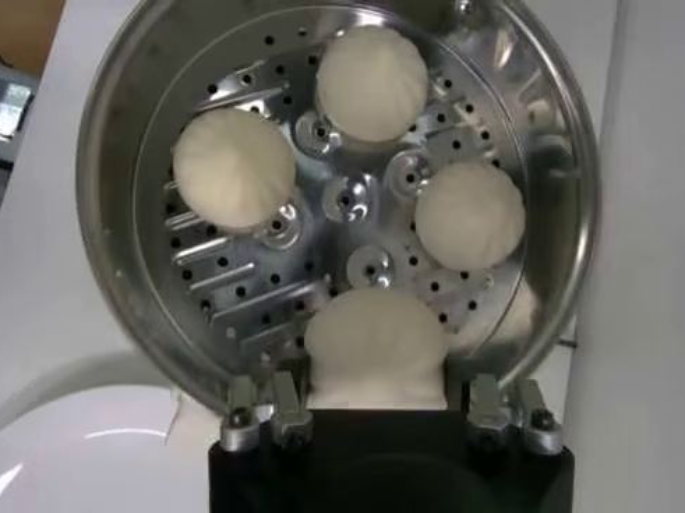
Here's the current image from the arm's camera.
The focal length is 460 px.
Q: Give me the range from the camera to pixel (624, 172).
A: 485 mm
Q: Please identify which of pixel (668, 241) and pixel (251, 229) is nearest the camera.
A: pixel (251, 229)
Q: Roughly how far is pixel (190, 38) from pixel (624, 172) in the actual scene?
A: 449 mm
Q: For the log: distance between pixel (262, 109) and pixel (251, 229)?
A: 87 mm
